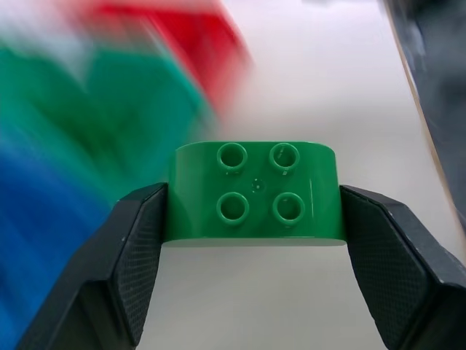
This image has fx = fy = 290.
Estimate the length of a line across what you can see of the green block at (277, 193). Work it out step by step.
True size ≈ 5.5 cm
Edge pixels: (169, 194), (338, 193)
Apparent size = √((338 - 169)² + (194 - 193)²) = 169 px
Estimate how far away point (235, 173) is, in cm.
8.9
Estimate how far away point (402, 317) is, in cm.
6.4
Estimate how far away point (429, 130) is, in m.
0.26
